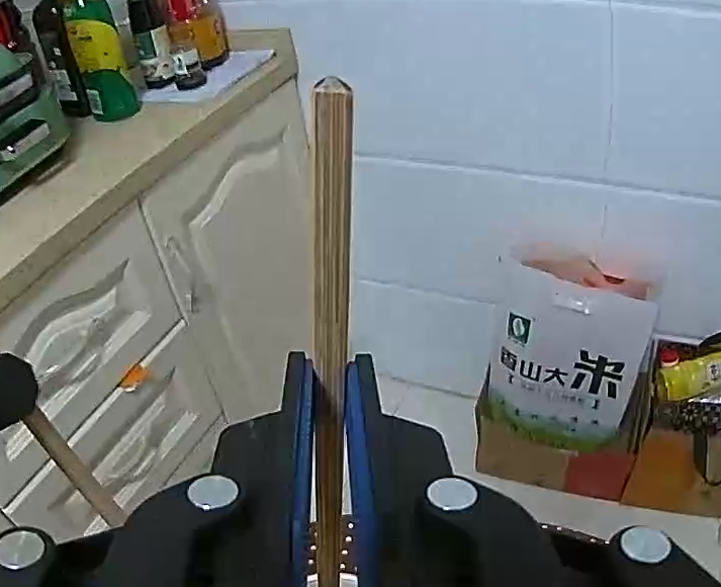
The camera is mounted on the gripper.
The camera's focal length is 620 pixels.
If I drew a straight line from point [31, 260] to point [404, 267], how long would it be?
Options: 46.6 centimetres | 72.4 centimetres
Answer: 72.4 centimetres
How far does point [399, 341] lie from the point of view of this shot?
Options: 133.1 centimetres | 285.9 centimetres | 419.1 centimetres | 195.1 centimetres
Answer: 133.1 centimetres
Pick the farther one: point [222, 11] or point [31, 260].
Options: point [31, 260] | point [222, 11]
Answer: point [222, 11]
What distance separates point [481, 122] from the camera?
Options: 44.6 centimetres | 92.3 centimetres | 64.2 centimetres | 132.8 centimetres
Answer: 92.3 centimetres
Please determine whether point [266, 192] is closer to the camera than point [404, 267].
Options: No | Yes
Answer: Yes
